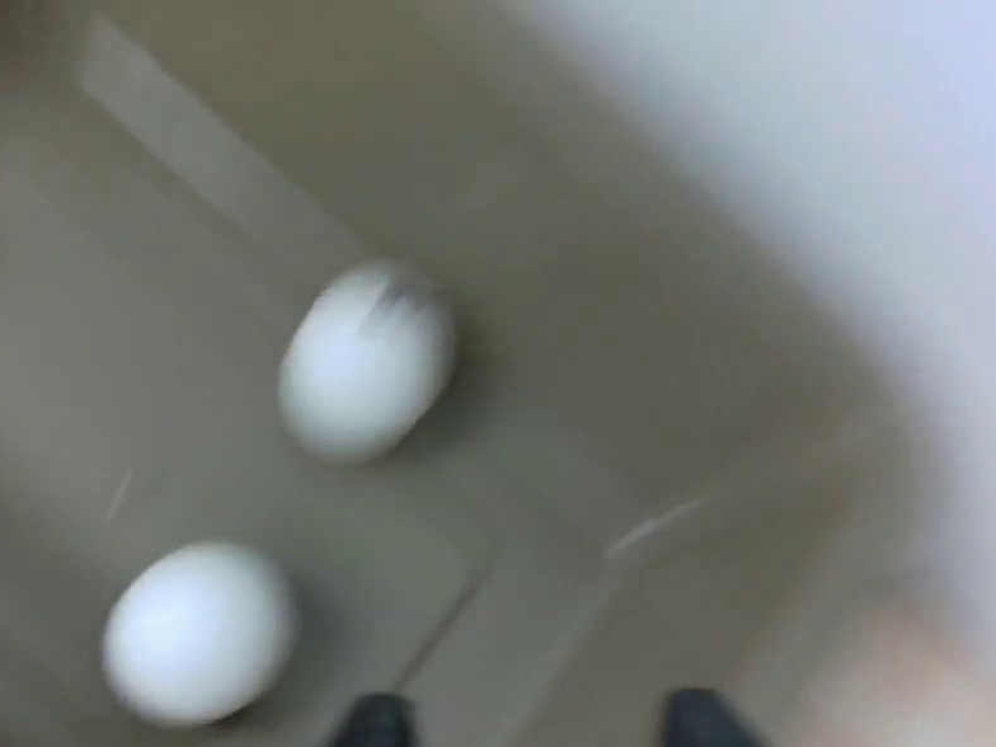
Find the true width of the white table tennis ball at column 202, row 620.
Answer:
4.9 cm
